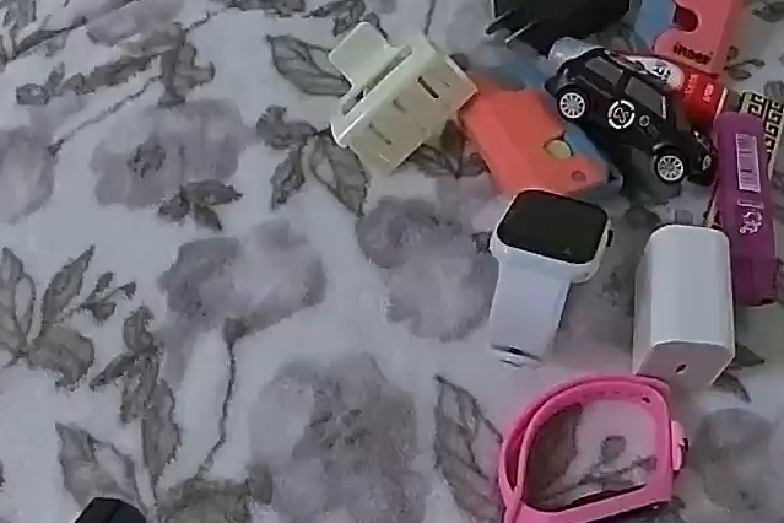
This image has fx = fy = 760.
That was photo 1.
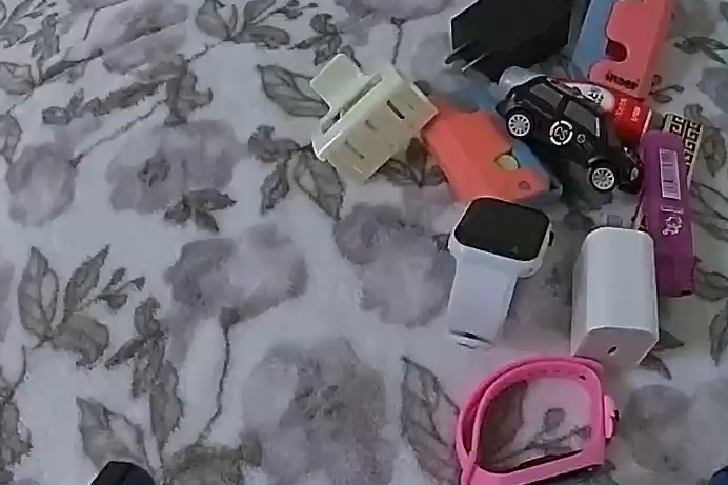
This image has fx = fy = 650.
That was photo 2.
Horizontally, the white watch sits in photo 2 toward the right.
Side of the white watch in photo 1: right.
